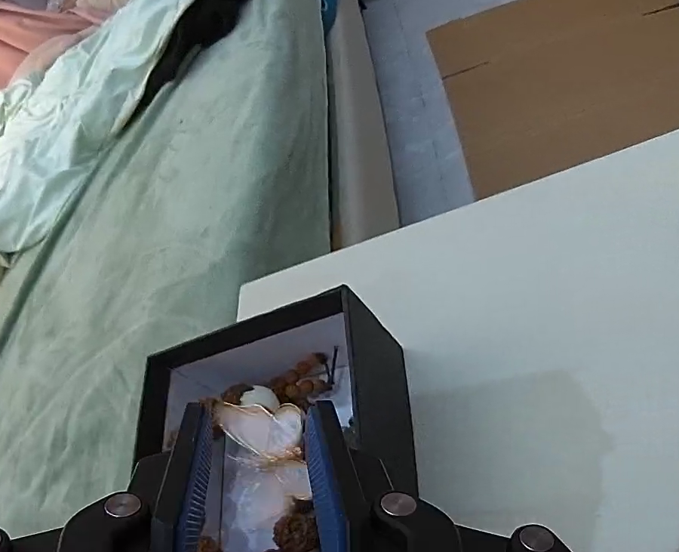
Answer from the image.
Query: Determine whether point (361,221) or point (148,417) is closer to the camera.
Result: point (148,417)
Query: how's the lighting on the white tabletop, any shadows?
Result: It's softly lit, with a faint shadow on the right side of the tabletop.
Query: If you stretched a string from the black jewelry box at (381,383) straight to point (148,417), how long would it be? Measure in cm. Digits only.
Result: 10.2
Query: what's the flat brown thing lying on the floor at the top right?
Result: a sheet of cardboard
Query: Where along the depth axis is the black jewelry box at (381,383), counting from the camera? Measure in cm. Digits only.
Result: 16.2
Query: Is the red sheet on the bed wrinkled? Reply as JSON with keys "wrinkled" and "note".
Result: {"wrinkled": true, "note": "the sheet is pale green, not red"}
